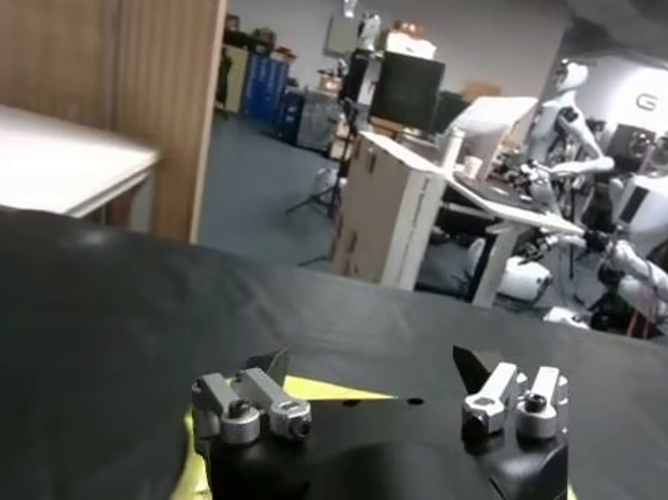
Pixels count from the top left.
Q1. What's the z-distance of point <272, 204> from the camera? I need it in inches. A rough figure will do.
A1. It's about 145 in away.

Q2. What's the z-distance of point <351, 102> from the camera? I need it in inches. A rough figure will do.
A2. It's about 124 in away.

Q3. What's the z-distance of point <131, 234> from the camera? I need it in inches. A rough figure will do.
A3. It's about 24 in away.

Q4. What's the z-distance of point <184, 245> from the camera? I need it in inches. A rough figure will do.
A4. It's about 24 in away.

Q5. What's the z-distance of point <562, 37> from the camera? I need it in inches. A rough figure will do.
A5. It's about 235 in away.

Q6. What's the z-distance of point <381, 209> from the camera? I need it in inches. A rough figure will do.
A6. It's about 56 in away.

